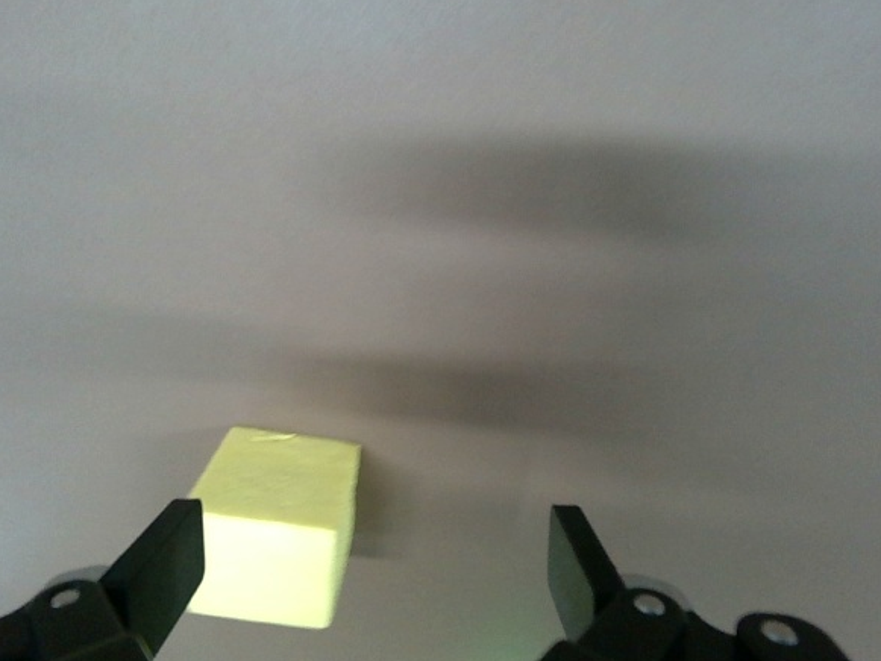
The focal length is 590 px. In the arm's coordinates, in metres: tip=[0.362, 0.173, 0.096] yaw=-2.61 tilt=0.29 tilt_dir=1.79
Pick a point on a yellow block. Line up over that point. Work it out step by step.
Yellow block: pixel (281, 526)
Spot straight below the gripper: (412, 365)
Offset right in the picture ≈ -0.047 m
Offset up in the picture ≈ -0.043 m
Picture right, in the arm's axes = (cos(yaw), sin(yaw)) = (cos(-2.61), sin(-2.61)) = (-0.862, -0.507)
Picture up, in the arm's axes = (-sin(yaw), cos(yaw)) = (0.507, -0.862)
Move = offset right * picture right + offset up * picture up = -0.047 * (-0.862, -0.507) + (-0.043) * (0.507, -0.862) = (0.019, 0.061) m
Target = tip + move = (0.362, 0.173) + (0.019, 0.061) = (0.381, 0.234) m
Distance to move = sqrt(0.019^2 + 0.061^2) = 0.064 m
Lined up before the move (within 0.02 m)? 0.064 >= 0.02, so no
